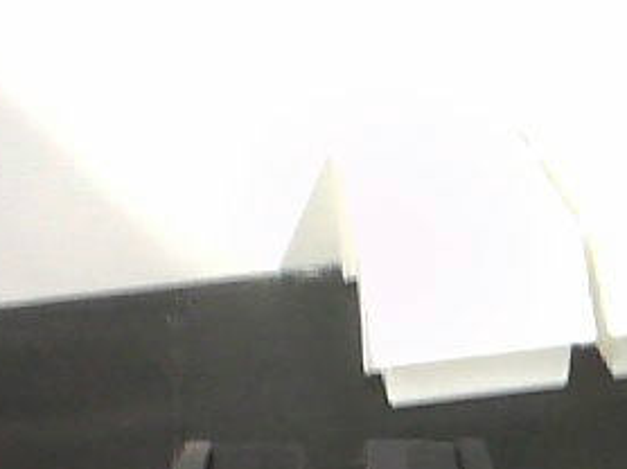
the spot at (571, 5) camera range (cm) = 88
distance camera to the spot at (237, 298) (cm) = 93
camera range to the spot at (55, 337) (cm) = 90
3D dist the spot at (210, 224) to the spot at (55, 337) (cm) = 16
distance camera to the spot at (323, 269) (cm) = 96
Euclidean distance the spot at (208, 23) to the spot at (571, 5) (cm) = 29
